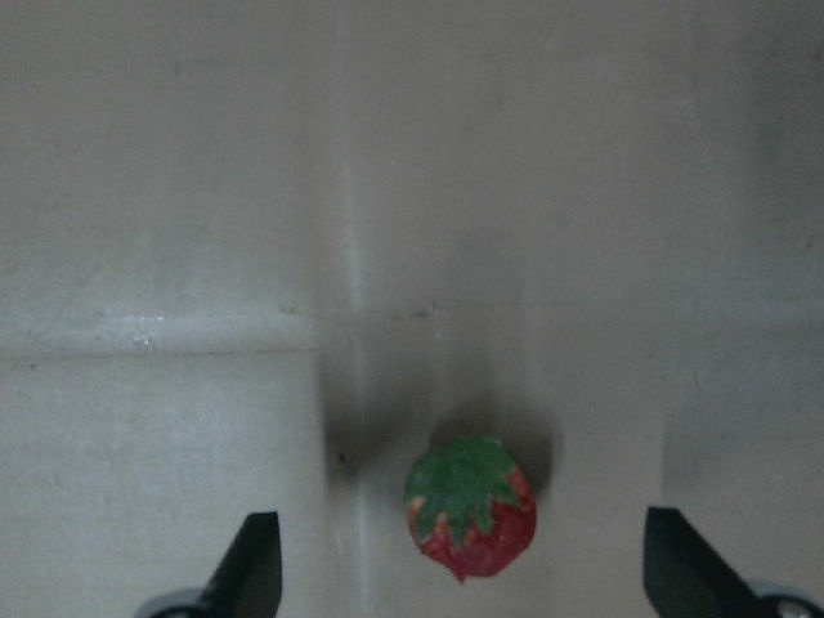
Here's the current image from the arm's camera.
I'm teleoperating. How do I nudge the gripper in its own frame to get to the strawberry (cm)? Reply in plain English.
0.1 centimeters to the right, 1.6 centimeters up and 2.0 centimeters back in the gripper frame.

